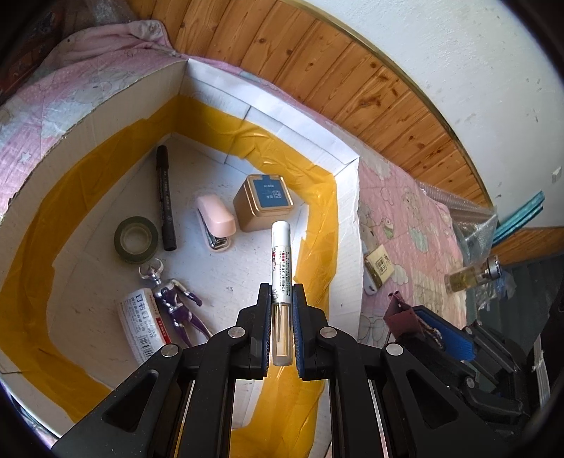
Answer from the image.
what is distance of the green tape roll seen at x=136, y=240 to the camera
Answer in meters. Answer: Maybe 0.183 meters.
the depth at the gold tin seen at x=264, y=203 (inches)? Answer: Approximately 8.8 inches.
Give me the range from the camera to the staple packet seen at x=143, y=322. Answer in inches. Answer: Roughly 5.6 inches from the viewpoint.
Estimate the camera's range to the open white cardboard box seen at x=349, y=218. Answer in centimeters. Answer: It's about 19.3 centimeters away.
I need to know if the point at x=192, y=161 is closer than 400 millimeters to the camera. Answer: Yes.
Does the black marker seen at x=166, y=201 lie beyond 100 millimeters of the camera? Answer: Yes.
